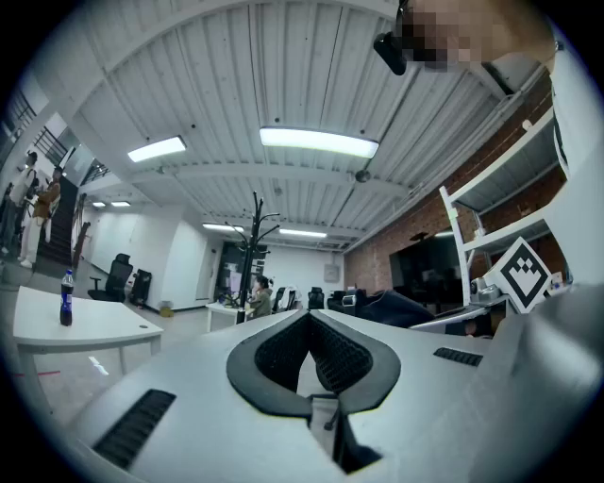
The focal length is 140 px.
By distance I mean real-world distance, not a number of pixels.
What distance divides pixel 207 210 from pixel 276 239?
2445 mm

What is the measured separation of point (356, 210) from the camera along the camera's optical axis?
320.6 centimetres

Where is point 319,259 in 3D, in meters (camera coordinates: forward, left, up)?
(5.158, -0.520, -0.713)

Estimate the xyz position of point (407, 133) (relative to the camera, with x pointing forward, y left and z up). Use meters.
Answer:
(1.308, -1.275, 1.341)

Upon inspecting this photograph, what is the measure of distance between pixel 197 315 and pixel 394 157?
216.99 inches

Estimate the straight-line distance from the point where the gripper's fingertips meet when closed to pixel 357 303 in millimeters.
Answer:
140

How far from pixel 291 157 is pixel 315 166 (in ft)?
1.320

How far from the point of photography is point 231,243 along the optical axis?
203.88 inches

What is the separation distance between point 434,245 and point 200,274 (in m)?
5.577

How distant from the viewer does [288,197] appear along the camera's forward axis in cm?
292.3

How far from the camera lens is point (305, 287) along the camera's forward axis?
4.882 meters

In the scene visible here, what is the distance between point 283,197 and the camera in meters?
2.934

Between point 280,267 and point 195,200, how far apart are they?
3.371 meters

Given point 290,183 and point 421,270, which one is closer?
point 421,270

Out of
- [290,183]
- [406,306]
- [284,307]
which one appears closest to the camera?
[406,306]

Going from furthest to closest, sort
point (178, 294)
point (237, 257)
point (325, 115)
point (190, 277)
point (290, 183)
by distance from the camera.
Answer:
point (237, 257)
point (190, 277)
point (178, 294)
point (290, 183)
point (325, 115)

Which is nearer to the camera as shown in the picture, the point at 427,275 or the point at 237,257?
the point at 427,275

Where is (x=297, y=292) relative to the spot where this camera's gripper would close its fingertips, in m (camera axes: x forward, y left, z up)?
(2.126, 0.129, -0.801)

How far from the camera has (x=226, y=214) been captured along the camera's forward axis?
377.8 centimetres

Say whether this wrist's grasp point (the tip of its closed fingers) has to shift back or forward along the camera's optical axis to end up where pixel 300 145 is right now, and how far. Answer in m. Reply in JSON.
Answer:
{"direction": "forward", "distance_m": 1.218}

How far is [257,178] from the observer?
2.405 m

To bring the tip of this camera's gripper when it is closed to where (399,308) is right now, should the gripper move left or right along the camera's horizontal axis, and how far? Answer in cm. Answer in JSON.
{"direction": "right", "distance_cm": 12.2}

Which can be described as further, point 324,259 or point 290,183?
point 324,259

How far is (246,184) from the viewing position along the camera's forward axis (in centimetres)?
254.9

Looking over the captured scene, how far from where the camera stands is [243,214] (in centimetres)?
376.1

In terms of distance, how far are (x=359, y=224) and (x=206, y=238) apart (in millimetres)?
4766

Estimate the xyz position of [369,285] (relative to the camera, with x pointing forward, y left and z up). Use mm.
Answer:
(3263, -1581, -1110)
